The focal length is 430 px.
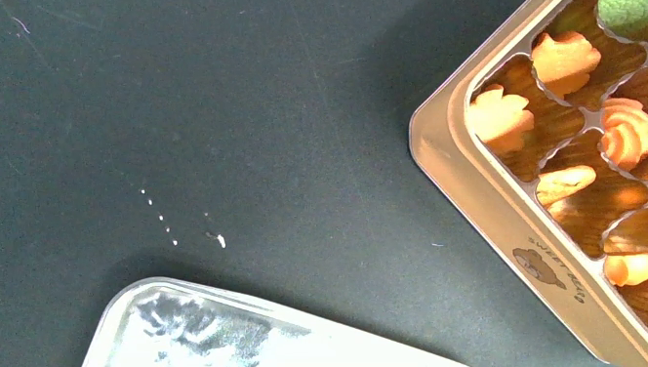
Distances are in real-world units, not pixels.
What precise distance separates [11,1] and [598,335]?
0.305m

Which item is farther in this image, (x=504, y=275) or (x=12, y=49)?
(x=504, y=275)

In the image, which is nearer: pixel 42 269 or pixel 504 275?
pixel 42 269

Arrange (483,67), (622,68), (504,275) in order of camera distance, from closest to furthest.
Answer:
(483,67) < (622,68) < (504,275)

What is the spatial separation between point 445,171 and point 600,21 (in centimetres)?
9.3

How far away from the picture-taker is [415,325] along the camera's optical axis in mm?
207

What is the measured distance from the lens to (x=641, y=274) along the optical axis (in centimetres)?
18.3

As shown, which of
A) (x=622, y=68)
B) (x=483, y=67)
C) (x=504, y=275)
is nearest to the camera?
(x=483, y=67)

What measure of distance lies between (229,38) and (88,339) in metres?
0.146

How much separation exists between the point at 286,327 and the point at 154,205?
0.080 metres

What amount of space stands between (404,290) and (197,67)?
5.65 inches

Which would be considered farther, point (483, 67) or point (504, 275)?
point (504, 275)

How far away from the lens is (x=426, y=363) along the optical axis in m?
0.205

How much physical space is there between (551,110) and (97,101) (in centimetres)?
19.6

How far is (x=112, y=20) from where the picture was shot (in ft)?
0.626

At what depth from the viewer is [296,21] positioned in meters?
0.205

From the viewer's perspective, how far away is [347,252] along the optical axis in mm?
203

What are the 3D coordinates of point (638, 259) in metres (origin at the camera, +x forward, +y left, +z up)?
(0.181, -0.138, -0.033)

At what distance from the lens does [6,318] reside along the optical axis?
17.6 centimetres

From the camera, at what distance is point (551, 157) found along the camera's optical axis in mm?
182

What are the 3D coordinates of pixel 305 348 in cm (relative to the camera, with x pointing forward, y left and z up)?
(19.4, 0.8, -7.6)

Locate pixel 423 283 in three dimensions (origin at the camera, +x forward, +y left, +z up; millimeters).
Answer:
(208, -49, -50)

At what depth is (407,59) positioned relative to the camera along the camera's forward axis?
0.214 m
